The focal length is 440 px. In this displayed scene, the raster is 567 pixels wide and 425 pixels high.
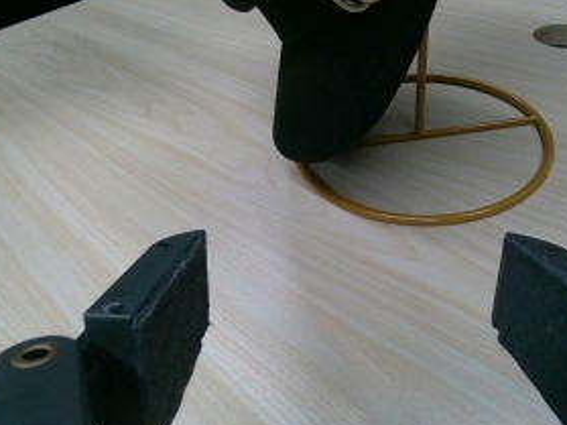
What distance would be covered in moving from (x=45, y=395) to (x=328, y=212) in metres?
0.20

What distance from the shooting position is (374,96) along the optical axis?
0.19 meters

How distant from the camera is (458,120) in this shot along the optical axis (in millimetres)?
292

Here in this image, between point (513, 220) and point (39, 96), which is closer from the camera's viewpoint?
point (513, 220)

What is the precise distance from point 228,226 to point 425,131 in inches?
5.55

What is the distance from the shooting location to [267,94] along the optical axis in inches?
13.86

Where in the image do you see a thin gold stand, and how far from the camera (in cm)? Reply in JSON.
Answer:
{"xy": [421, 131], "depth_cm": 28.3}

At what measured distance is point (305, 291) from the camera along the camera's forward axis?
0.685 ft

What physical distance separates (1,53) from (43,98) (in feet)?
0.51

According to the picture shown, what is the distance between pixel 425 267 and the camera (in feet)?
0.68

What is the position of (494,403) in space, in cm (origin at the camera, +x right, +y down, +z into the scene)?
(7.9, 7.1, 15.8)

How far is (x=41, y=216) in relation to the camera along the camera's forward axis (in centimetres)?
28.0

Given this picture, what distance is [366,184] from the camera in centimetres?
25.8

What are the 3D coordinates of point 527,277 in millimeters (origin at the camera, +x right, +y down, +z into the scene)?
(48, 13, 84)

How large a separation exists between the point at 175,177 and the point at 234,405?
159 mm

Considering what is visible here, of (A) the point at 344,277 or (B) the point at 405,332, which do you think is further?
(A) the point at 344,277

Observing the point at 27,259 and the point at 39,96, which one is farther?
the point at 39,96

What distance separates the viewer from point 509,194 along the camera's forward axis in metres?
0.23
